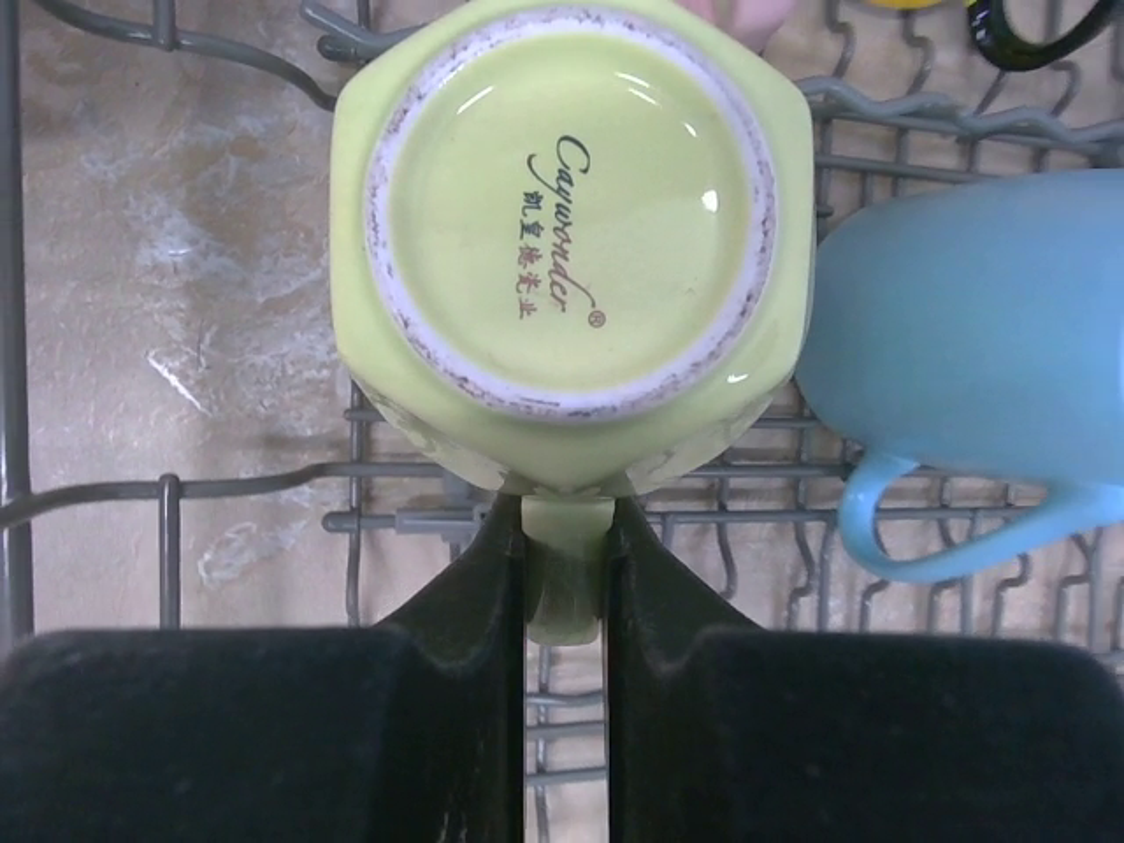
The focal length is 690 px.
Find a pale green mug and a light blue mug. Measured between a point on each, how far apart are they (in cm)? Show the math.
Pale green mug: at (575, 215), depth ≈ 8.8 cm
Light blue mug: at (966, 343), depth ≈ 15.6 cm
Offset in the image plane ≈ 9.0 cm
Depth offset = 15.6 − 8.8 = 6.8 cm
Total distance = √(offset in the image plane² + depth offset²) = √(9.0² + 6.8²) = 11.3 cm
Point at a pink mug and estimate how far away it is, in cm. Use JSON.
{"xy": [759, 27], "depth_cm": 16.4}
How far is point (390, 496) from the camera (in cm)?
20.8
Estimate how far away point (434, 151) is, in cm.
8.7
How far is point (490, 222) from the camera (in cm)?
8.8
